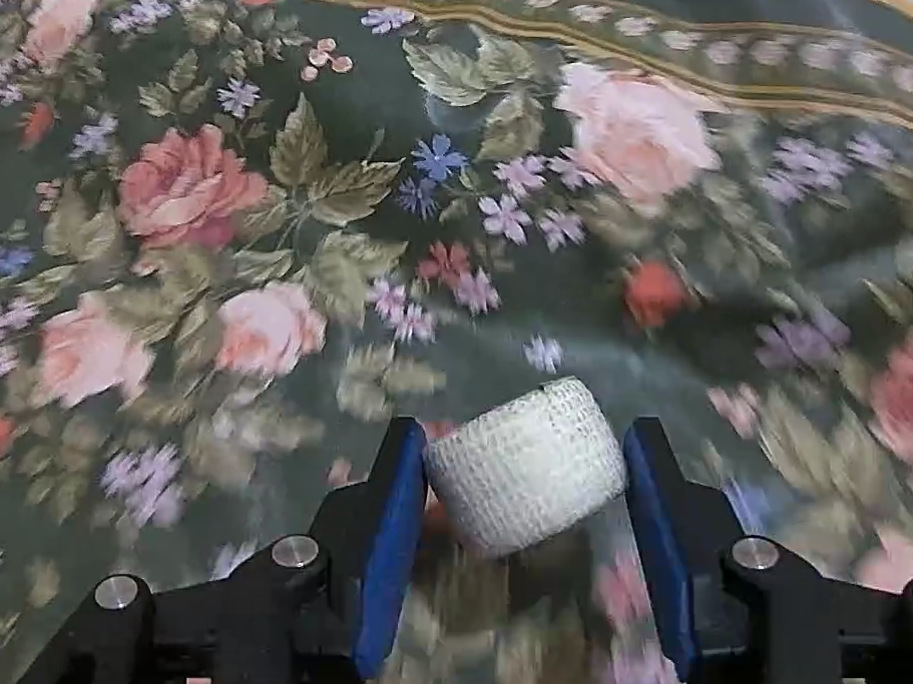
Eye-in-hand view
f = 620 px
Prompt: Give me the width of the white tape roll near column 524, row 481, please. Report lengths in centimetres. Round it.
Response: 3 centimetres

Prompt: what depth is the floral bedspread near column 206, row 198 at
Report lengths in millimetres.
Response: 194 millimetres

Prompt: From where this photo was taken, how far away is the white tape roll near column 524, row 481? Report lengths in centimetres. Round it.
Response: 9 centimetres

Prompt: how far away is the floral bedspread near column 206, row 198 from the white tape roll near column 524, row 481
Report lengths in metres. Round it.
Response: 0.16 metres

